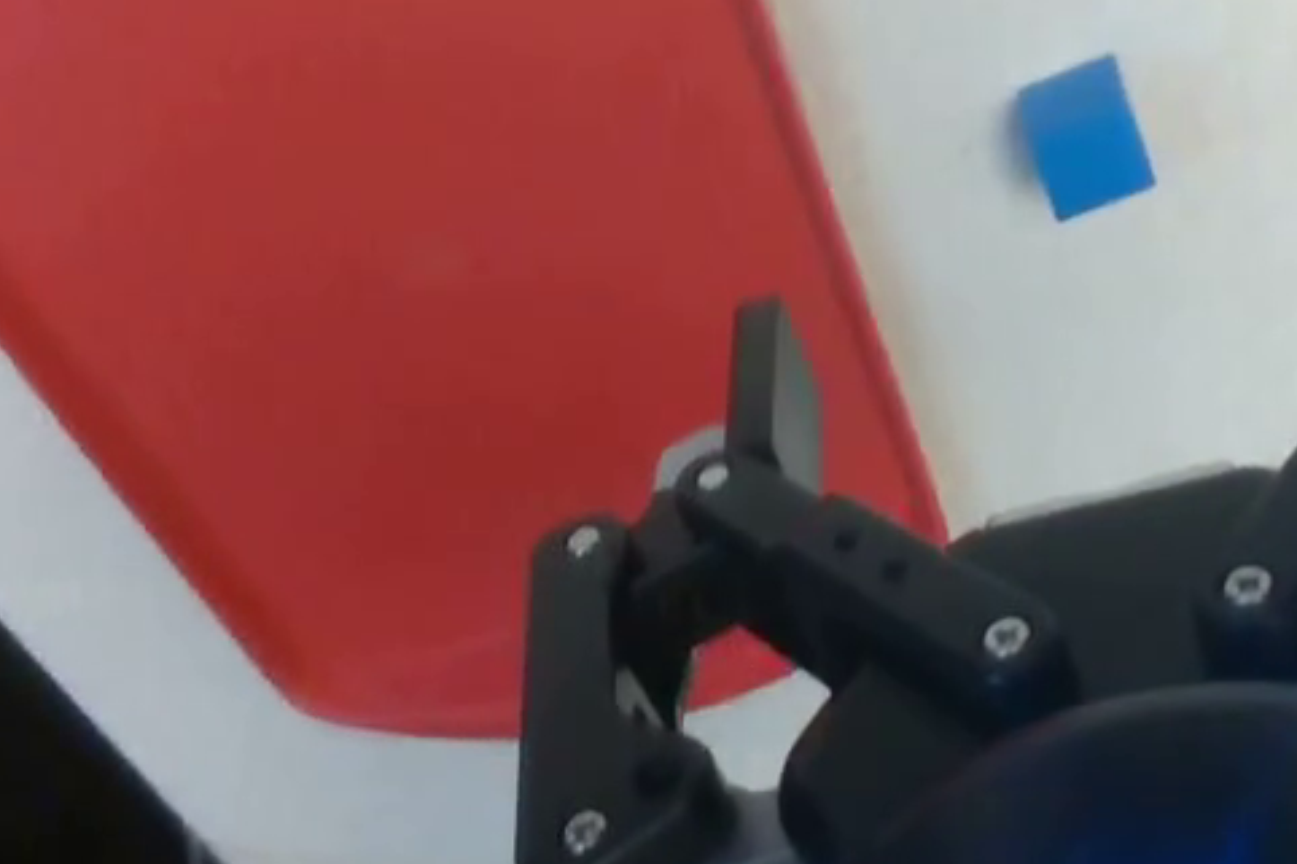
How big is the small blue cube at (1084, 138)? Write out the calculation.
True size ~ 3.8 cm
Endpoints: (1061, 74), (1108, 203)
Apparent size = sqrt((1108 - 1061)**2 + (203 - 74)**2) = 137 px
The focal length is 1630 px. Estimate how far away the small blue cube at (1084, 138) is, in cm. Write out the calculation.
Depth = focal length * true size / apparent size = 1630 * 3.8 / 137 = 45.2 cm
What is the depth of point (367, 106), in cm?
46.8
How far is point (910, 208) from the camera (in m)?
0.49
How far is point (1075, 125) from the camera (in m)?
0.45
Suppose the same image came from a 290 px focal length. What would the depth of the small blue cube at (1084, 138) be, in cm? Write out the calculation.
Depth = focal length * true size / apparent size = 290 * 3.8 / 137 = 8.0 cm
